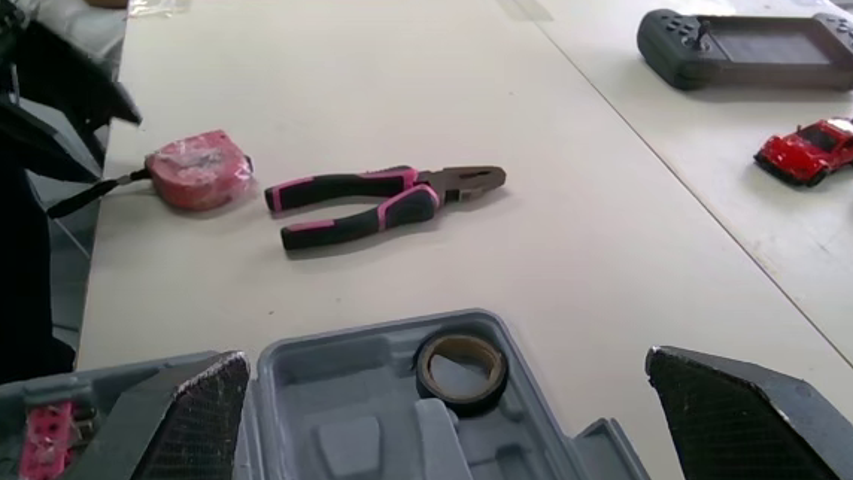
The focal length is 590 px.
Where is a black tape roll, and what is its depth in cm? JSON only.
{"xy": [455, 346], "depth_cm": 28.4}
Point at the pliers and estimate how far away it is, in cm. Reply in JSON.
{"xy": [416, 193], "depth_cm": 35.7}
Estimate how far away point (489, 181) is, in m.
0.377
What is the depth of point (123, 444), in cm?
6.6
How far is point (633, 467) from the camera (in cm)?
22.4
